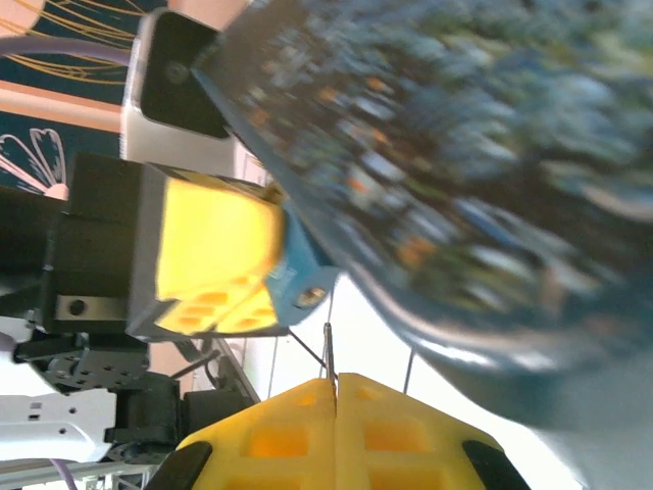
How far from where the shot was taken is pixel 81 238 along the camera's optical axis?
14.6 cm

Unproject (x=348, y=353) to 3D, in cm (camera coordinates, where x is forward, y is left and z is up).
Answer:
(28.4, -1.6, -7.3)

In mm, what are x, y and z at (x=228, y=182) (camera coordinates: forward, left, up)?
(125, 30, 21)

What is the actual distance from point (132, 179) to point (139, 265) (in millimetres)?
47

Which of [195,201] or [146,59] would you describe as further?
[146,59]

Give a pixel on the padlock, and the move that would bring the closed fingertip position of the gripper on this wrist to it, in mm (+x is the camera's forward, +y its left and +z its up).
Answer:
(304, 278), offset (6, 7, 27)

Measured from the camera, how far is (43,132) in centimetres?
60.5

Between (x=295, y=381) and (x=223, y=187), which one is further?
(x=295, y=381)

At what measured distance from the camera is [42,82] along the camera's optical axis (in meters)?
0.595

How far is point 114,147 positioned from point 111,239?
1.914 feet

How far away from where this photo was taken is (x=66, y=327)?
15.0 cm

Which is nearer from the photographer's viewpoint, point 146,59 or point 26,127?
point 146,59

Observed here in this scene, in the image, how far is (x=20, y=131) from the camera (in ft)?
1.949

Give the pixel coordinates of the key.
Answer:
(329, 352)

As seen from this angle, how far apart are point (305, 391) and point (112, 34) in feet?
2.391

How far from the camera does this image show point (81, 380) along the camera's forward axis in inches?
10.14

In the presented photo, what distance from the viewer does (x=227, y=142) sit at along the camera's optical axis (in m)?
0.183

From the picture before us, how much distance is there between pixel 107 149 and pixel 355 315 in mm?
560

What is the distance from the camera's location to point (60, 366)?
0.804 feet
